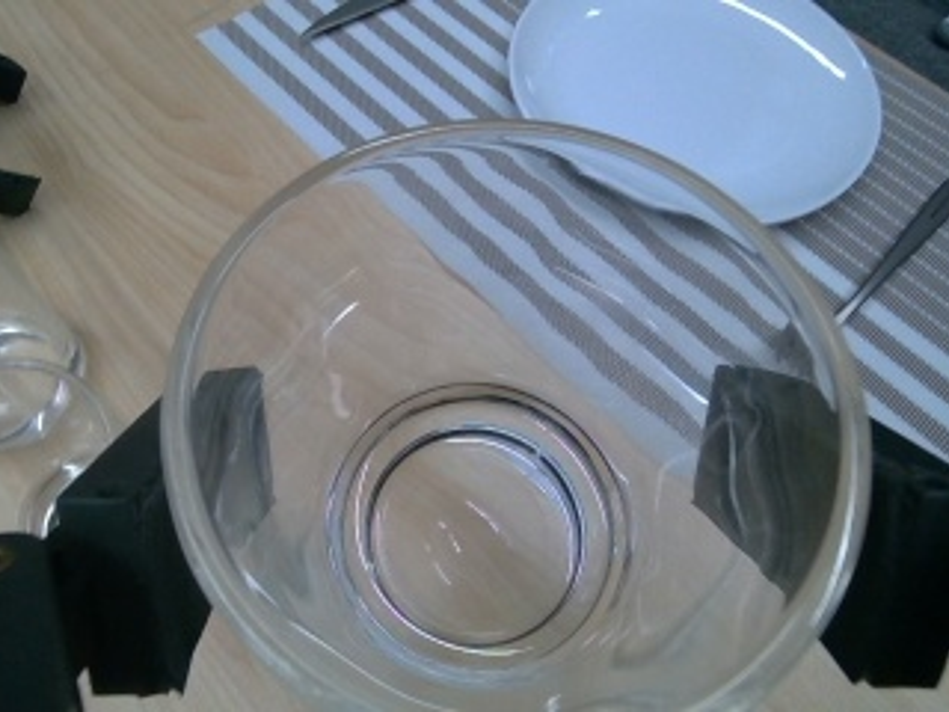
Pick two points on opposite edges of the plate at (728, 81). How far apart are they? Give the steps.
Actual size ≈ 19.5 cm
Opposite edges: (523, 112), (879, 112)
Apparent size = 879 - 523 = 356 px
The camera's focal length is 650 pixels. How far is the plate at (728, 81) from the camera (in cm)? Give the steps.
Distance from the camera = focal length · actual size / apparent size = 650 · 19.5 / 356 = 35.6 cm
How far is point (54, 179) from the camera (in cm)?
33.4
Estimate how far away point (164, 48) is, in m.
0.374
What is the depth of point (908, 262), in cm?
32.6
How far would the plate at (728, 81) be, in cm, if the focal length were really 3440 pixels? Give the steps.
Distance from the camera = focal length · actual size / apparent size = 3440 · 19.5 / 356 = 188.4 cm
